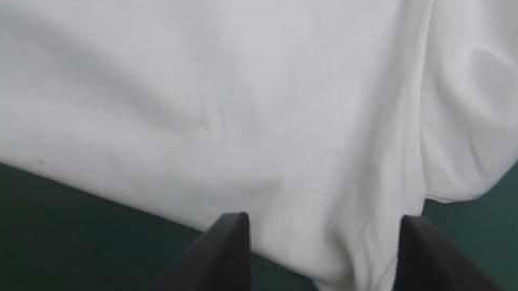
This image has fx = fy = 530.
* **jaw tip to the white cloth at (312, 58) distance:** 0.145 m
